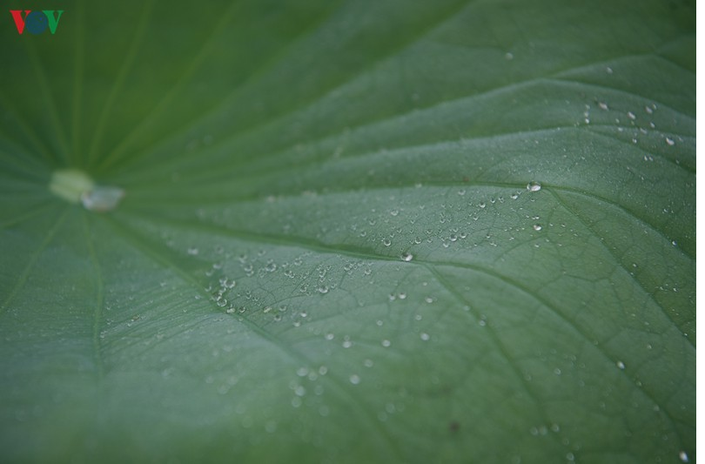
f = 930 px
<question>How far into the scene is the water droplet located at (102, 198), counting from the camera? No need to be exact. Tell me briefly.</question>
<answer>30 cm.</answer>
